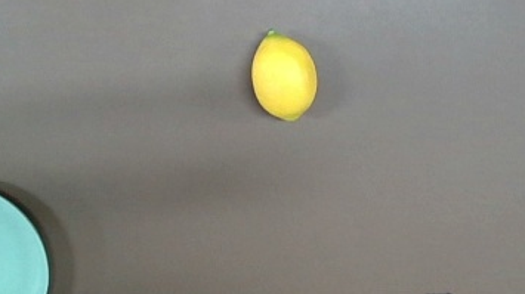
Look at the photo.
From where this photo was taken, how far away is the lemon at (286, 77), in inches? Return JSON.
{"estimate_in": 21.9}

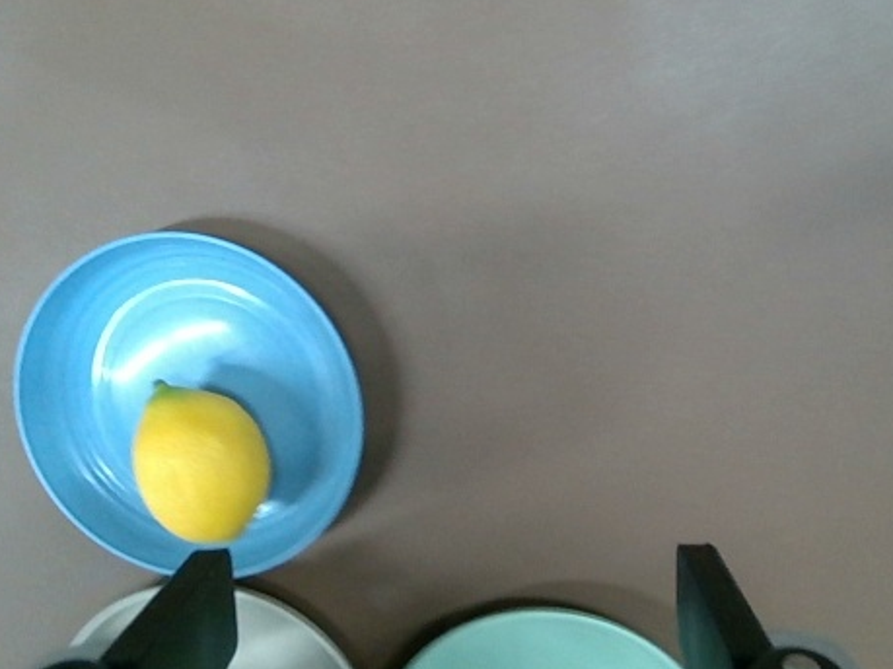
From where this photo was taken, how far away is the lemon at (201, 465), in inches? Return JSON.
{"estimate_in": 14.9}

